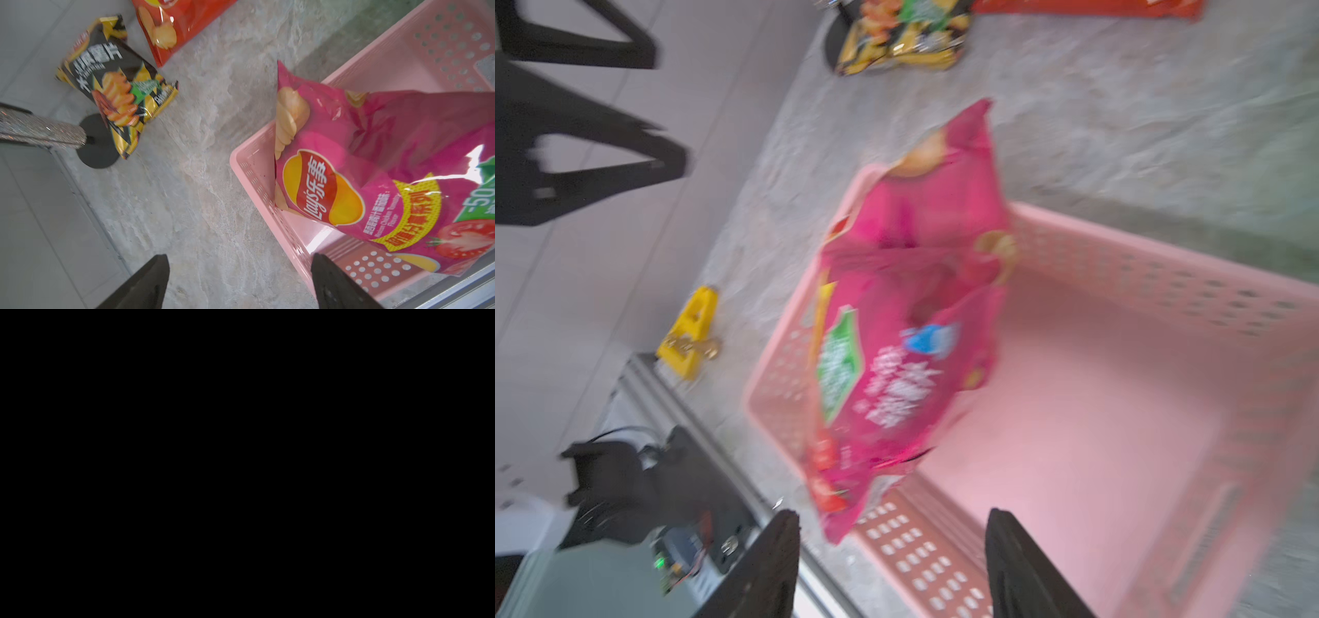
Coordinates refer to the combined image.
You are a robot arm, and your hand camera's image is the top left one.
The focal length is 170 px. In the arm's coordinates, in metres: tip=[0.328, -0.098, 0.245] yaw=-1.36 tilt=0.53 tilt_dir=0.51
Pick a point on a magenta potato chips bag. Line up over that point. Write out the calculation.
Magenta potato chips bag: pixel (375, 174)
Spot straight below the gripper: (260, 202)
Error right in the image: about 0.103 m
Error up in the image: about 0.040 m
Image right, in the arm's axes = (cos(yaw), sin(yaw)) = (cos(-1.36), sin(-1.36)) = (0.209, -0.978)
Image up, in the arm's axes = (-sin(yaw), cos(yaw)) = (0.978, 0.209)
Move = error right * image right + error up * image up = 0.103 * (0.209, -0.978) + 0.040 * (0.978, 0.209) = (0.061, -0.092) m
Goal = tip + move = (0.328, -0.098) + (0.061, -0.092) = (0.389, -0.190) m
Length of the move = sqrt(0.061^2 + (-0.092)^2) = 0.110 m
Lined up before moving (within 0.02 m)? 0.110 >= 0.02, so no
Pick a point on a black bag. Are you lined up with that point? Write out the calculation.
Black bag: pixel (112, 85)
Spot straight below the gripper: (260, 202)
Error right in the image: about -0.239 m
Error up in the image: about 0.174 m
Image right, in the arm's axes = (cos(yaw), sin(yaw)) = (cos(-1.36), sin(-1.36)) = (0.209, -0.978)
Image up, in the arm's axes = (-sin(yaw), cos(yaw)) = (0.978, 0.209)
Move = error right * image right + error up * image up = -0.239 * (0.209, -0.978) + 0.174 * (0.978, 0.209) = (0.120, 0.270) m
Goal = tip + move = (0.328, -0.098) + (0.120, 0.270) = (0.448, 0.172) m
Length of the move = sqrt(0.120^2 + 0.270^2) = 0.295 m
Lined up (within 0.02 m)? 0.295 >= 0.02, so no
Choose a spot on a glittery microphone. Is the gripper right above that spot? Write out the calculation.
Glittery microphone: pixel (40, 130)
Spot straight below the gripper: (260, 202)
Error right in the image: about -0.304 m
Error up in the image: about 0.097 m
Image right, in the arm's axes = (cos(yaw), sin(yaw)) = (cos(-1.36), sin(-1.36)) = (0.209, -0.978)
Image up, in the arm's axes = (-sin(yaw), cos(yaw)) = (0.978, 0.209)
Move = error right * image right + error up * image up = -0.304 * (0.209, -0.978) + 0.097 * (0.978, 0.209) = (0.031, 0.318) m
Goal = tip + move = (0.328, -0.098) + (0.031, 0.318) = (0.359, 0.220) m
Length of the move = sqrt(0.031^2 + 0.318^2) = 0.320 m
Lined up (within 0.02 m)? 0.320 >= 0.02, so no
